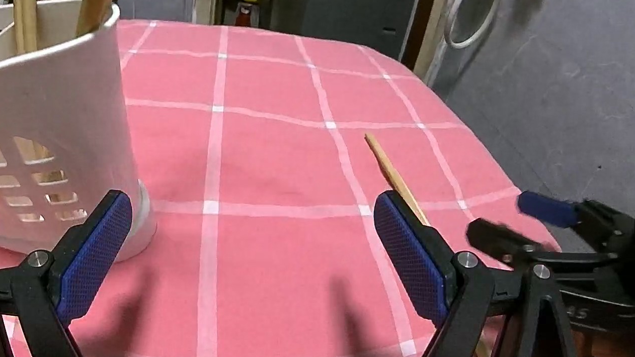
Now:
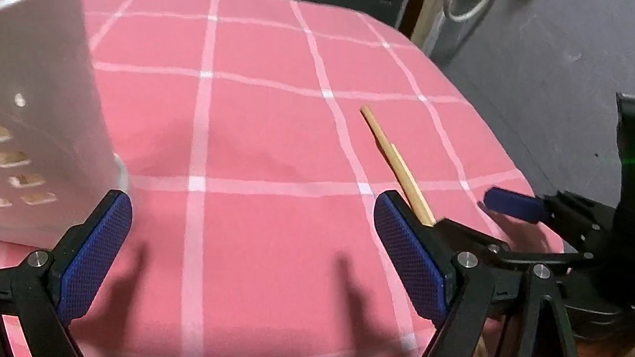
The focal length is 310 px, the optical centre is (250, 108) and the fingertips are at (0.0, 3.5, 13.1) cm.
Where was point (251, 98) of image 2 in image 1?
[259, 130]
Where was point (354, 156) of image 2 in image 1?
[356, 181]
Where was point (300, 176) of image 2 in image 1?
[304, 200]
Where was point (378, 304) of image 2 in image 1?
[377, 316]
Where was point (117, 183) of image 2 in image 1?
[140, 204]
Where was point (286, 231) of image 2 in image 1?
[292, 249]
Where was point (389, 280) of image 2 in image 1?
[388, 293]
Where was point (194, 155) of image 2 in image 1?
[209, 181]
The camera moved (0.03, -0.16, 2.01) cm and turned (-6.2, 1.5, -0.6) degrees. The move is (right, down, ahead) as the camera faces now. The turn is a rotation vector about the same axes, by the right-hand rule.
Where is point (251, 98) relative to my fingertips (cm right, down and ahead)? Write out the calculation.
Match in image 1: (259, 130)
Lens distortion: small
With the camera's turn undone = (259, 130) rotated by (6.2, -1.5, 0.6) degrees = (251, 96)
Parallax in y = 96 − 98 = -2 px, too small to triangulate
Depth ≈ 23.7 cm
Right of the camera = (x − centre x) × depth / focal length = (251 − 250) × 23.7 / 310 = 0.1 cm
Down from the camera = (y − centre y) × depth / focal length = (98 − 108) × 23.7 / 310 = -0.8 cm
Offset = (right, down, depth) − fingertips = (0.1, -0.8, 23.7) − (0.0, 3.5, 13.1) = (0.1, -4.3, 10.6) cm
Between the fingers? no
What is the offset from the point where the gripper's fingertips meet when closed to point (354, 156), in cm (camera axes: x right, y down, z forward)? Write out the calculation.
Match in image 1: (356, 181)
Lens distortion: too large to triangulate
Depth ≈ 21.2 cm
Right of the camera ≈ 7.5 cm
Down from the camera ≈ 3.5 cm
Offset = (right, down, depth) − fingertips = (7.5, 3.5, 21.2) − (0.0, 3.5, 13.1) = (7.5, 0.0, 8.1) cm
Between the fingers? no
